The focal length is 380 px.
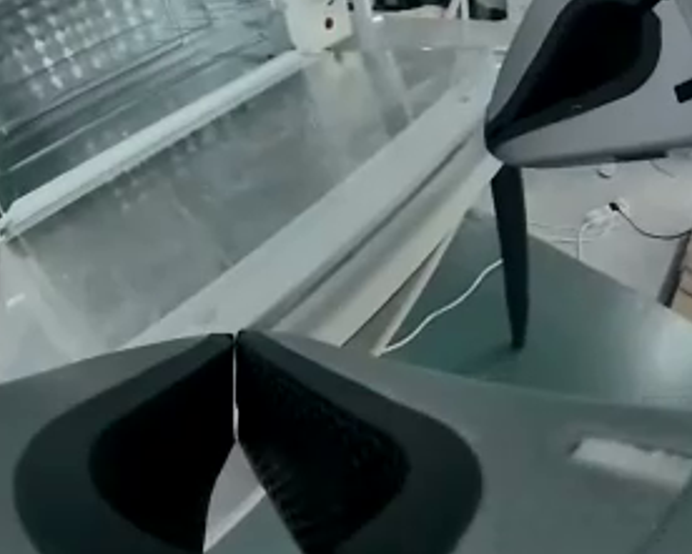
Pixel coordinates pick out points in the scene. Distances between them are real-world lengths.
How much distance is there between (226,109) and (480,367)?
2.716 feet

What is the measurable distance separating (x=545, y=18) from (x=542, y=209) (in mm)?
1526

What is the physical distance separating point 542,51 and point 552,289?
99.0 cm

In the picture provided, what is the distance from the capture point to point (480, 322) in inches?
39.22

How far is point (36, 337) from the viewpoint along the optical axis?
0.178 metres

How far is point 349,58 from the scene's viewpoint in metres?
0.360

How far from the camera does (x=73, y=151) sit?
0.262 meters

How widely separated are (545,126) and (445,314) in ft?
2.964

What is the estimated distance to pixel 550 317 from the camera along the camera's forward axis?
38.29 inches

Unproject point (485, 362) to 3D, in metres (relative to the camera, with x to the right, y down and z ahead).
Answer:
(0.319, 0.203, 0.933)

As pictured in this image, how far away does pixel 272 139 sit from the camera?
280mm

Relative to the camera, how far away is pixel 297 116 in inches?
11.77

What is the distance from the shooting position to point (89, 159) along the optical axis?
252mm

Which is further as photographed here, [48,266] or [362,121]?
[362,121]

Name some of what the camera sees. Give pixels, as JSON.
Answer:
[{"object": "open toaster oven", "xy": [109, 11]}]

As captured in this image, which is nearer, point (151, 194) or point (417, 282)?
point (417, 282)

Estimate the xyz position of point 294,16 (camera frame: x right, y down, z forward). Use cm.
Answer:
(-3.9, -24.8, 30.7)

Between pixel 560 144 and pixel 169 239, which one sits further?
pixel 169 239
